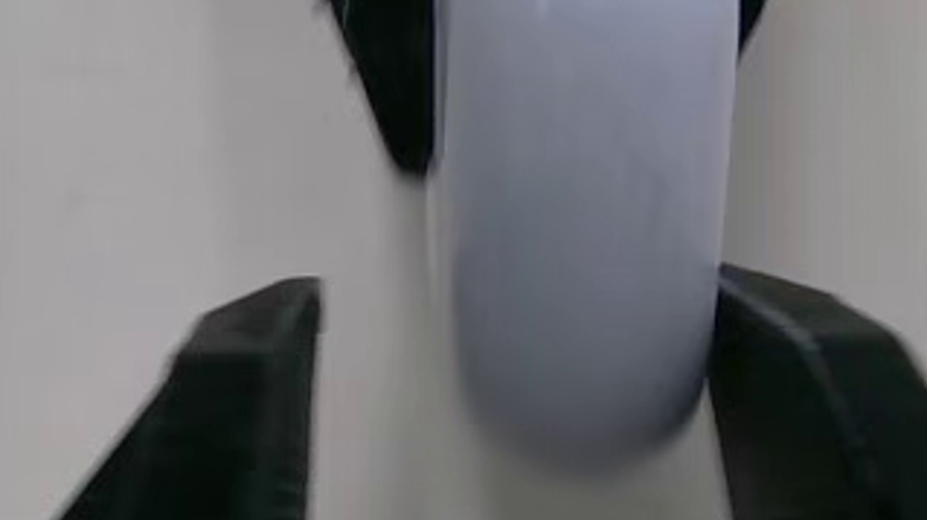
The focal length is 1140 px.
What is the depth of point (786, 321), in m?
0.076
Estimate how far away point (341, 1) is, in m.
0.089
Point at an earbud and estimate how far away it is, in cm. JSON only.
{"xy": [582, 74], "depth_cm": 7.9}
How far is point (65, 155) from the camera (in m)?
0.168
